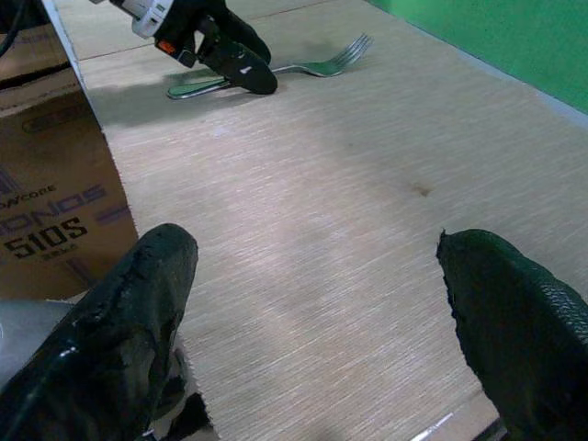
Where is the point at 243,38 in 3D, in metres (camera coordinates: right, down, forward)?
(-0.042, -0.151, 0.313)

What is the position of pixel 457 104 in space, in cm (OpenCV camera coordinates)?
(13.8, -9.4, 31.0)

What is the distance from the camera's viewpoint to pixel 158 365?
7.3 cm

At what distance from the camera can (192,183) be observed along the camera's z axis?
0.249 m

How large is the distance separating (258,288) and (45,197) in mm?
693

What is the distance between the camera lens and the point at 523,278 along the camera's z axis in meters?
0.070

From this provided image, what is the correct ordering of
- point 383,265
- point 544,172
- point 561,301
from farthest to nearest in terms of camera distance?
point 544,172 > point 383,265 > point 561,301

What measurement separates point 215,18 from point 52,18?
0.270 m

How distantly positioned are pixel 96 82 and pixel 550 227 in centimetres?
37.5

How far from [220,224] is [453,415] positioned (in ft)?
0.501

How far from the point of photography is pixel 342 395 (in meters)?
0.160

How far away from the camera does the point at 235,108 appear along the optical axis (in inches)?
12.06

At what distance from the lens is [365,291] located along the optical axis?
0.194 meters

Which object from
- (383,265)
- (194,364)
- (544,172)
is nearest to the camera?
(194,364)

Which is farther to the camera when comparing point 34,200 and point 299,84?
point 34,200

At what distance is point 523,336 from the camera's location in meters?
0.067

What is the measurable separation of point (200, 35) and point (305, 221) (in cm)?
19.5

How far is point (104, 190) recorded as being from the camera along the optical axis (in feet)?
2.506

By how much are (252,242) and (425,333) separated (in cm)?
10.4

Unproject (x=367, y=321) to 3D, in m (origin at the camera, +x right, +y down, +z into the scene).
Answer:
(0.037, 0.051, 0.183)

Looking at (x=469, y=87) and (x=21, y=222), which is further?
(x=21, y=222)

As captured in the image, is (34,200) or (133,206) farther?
(34,200)

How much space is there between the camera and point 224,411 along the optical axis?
6.13 inches
